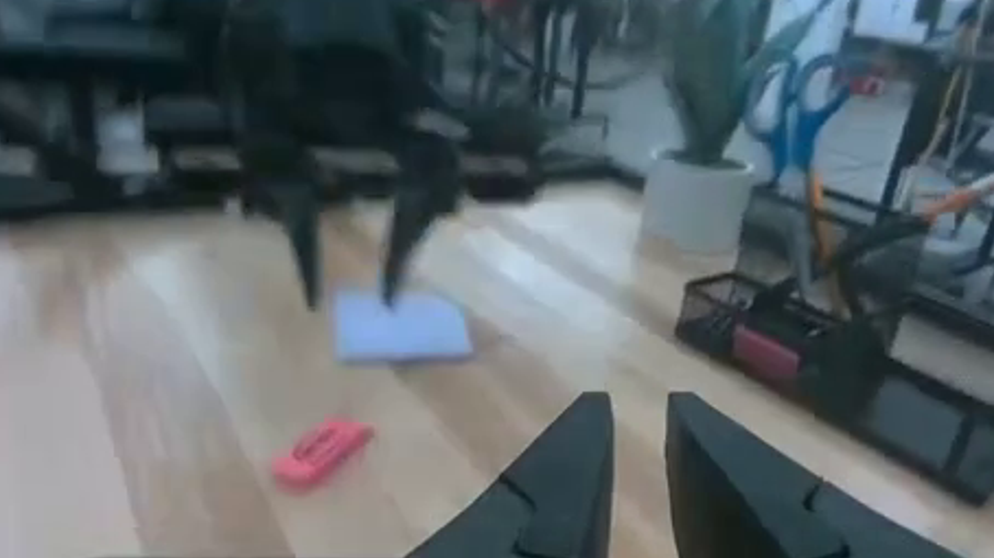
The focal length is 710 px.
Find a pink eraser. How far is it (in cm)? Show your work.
Pixel: (329, 445)
Edges: (282, 483), (355, 423)
Span in pixels = √((355 − 282)² + (483 − 423)²) = 94 px
Real span ≈ 4.3 cm
Distance from the camera = focal length × real span / span in pixels = 710 × 4.3 / 94 = 32.5 cm
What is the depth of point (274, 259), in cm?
50.8
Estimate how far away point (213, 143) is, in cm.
32.9
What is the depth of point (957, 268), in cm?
310.0
